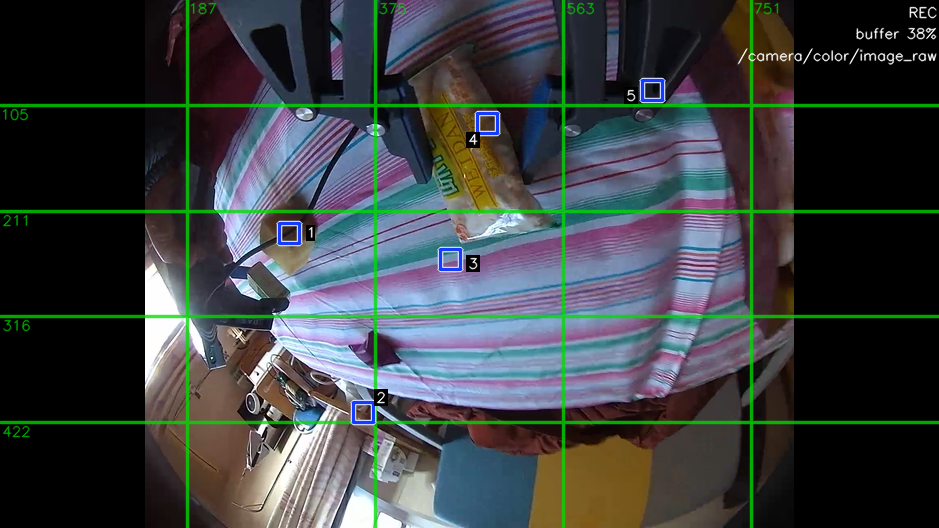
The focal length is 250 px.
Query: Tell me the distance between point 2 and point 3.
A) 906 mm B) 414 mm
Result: A
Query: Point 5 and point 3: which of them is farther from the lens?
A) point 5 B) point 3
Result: B
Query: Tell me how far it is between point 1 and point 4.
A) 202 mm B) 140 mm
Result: A
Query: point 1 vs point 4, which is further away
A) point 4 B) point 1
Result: B
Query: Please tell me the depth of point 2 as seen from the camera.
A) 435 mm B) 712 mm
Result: B
